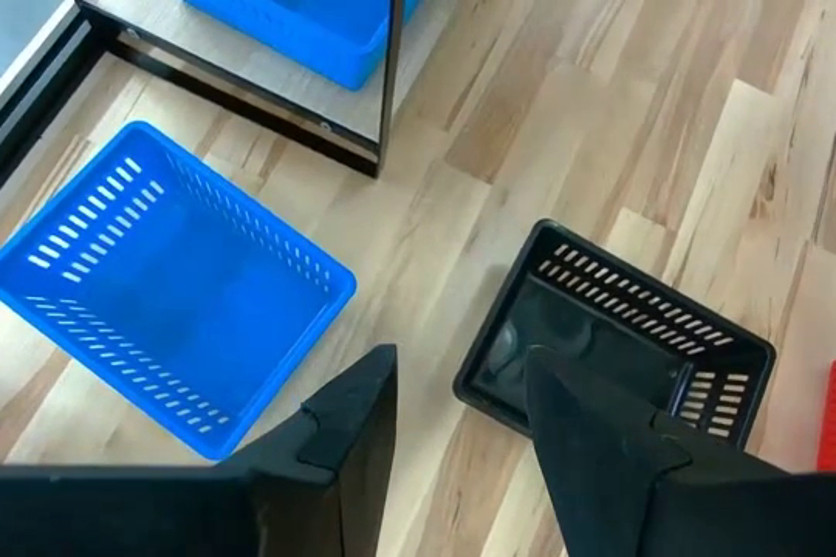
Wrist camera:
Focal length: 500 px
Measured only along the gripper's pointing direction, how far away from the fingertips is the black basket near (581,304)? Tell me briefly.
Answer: Roughly 0.213 meters ahead of the tips.
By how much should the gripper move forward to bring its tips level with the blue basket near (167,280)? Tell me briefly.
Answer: 0.192 meters from the fingertips.
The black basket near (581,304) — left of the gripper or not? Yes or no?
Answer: no
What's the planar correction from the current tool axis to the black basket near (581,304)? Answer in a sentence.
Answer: It's 0.093 meters to the right and 0.072 meters down in the gripper's frame.
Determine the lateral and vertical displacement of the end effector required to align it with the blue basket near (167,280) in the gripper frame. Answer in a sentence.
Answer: To center the blue basket near (167,280) on the tool axis, the gripper moves 0.169 meters to the left and 0.048 meters down.
